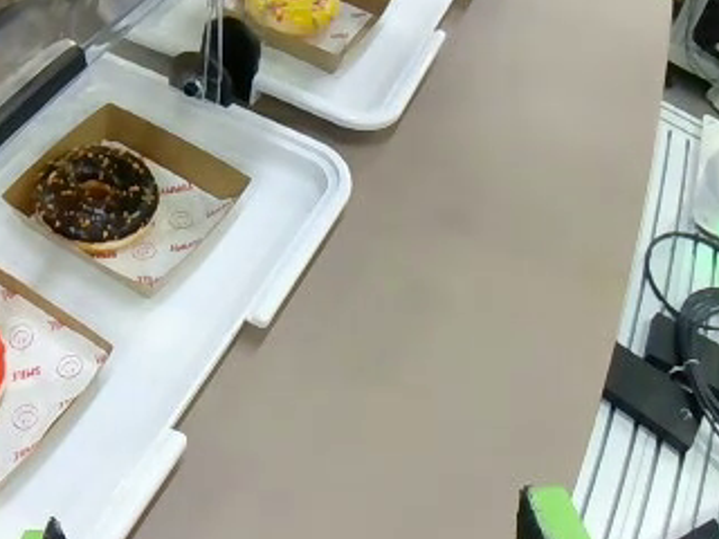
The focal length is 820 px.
**Taking depth into account, what's the distance between the chocolate donut at 95,196 and the white display tray at 248,263, in centimetres? No need to be exact.**
Approx. 12 centimetres

**Please give distance of the brown table at 403,409 from point 614,113. In centimetres, please. No need to be exact.**
Approx. 44 centimetres

**How far does the camera sit from the chocolate donut at 95,196, in centimetres? No need to be exact.**
Approx. 57 centimetres

**Depth to point 5,340, please. In centimetres, please. No need to be exact.**
Approx. 51 centimetres

